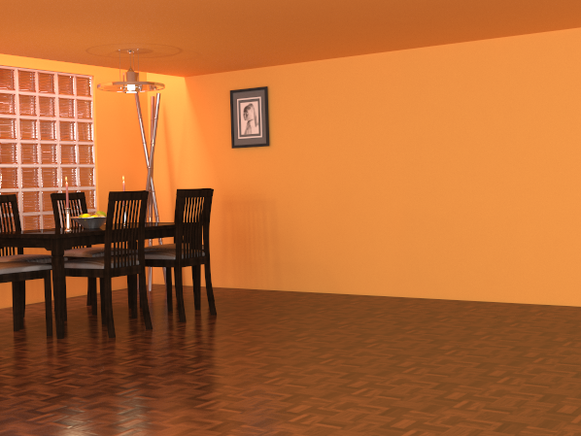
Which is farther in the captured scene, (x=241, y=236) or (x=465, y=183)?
(x=241, y=236)

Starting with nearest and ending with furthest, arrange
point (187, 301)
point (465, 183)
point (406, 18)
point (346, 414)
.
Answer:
point (346, 414) → point (406, 18) → point (465, 183) → point (187, 301)

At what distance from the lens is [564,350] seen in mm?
4003

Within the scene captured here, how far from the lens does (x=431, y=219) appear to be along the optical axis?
5.85 metres

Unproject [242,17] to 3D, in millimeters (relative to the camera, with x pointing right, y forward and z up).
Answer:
(-259, 4615, 1078)

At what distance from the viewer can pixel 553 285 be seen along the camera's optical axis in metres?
5.39

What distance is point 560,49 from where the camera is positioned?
17.4 ft

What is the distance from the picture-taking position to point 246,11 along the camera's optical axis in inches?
175

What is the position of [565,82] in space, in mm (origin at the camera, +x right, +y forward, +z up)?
(1704, 5277, 841)

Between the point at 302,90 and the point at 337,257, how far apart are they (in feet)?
4.16

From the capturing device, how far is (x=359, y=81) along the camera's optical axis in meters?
6.11

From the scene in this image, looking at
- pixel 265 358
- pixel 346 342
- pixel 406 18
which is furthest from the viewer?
pixel 406 18

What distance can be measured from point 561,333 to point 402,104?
2.13m

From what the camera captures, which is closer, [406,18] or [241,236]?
[406,18]

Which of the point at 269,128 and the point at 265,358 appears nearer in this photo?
the point at 265,358

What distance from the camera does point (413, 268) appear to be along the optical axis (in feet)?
19.5

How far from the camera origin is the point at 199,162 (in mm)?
6998

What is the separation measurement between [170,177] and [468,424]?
4730 mm

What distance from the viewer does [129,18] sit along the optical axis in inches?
180

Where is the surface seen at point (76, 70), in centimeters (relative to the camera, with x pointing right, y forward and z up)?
(-166, 666, 114)

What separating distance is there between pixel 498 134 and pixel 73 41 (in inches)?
108

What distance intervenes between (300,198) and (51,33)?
7.52ft

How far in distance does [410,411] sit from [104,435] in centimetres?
105
